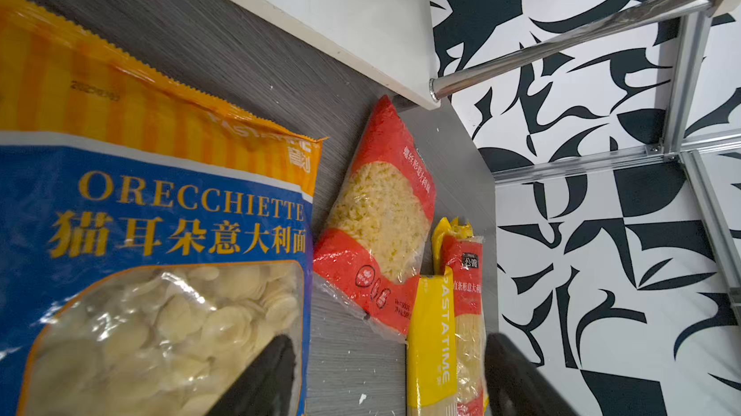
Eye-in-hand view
How far left or right of the fingertips is the blue-and-orange plastic orecchiette bag located at [131, 254] (centimetres)? No need to be exact. Don't use digits. Answer: Left by eleven centimetres
I need the approach-axis distance from the fingertips to the red short-pasta bag located at [368, 252]. [centimetres] No need to be exact. Don't use digits. Answer: Seventeen centimetres
How far forward, along the gripper's axis, is the blue-and-orange plastic orecchiette bag located at [131, 254] from the tips of the jaws (centimetres)? No need to be exact. Don't use digits. Answer: Four centimetres
Looking at the image, is the red short-pasta bag located at [368, 252] situated on the gripper's left or right? Answer: Left
